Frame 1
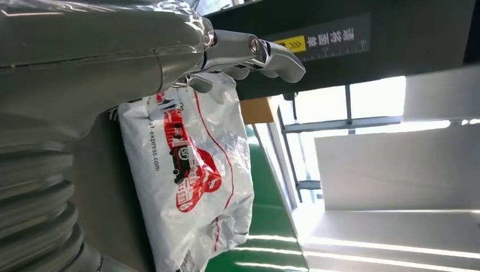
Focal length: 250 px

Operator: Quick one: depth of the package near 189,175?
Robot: 29.8 centimeters
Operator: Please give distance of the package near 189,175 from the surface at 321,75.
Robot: 22.3 centimeters
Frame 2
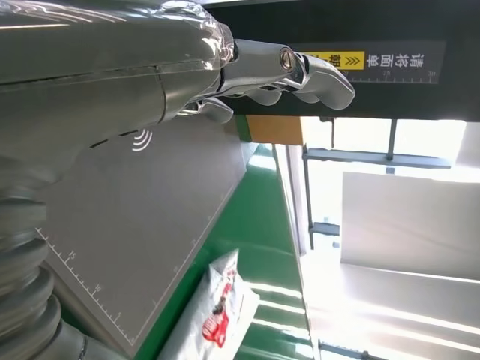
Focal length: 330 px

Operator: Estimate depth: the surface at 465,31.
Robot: 29.0 centimeters
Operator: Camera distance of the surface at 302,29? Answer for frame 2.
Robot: 35.8 centimeters
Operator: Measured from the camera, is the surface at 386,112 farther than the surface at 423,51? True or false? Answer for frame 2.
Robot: true
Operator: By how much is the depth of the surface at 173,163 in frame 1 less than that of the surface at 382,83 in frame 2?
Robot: 6.2 centimeters
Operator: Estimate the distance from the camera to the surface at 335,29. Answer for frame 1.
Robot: 30.4 centimeters
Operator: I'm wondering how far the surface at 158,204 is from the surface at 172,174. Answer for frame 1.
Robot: 3.7 centimeters
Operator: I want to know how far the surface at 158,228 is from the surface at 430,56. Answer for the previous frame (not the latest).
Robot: 37.8 centimeters
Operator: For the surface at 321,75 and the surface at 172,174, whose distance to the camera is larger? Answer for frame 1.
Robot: the surface at 321,75
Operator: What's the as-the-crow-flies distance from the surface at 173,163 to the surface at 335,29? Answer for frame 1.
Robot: 25.7 centimeters
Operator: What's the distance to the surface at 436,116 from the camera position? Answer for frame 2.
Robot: 34.0 centimeters
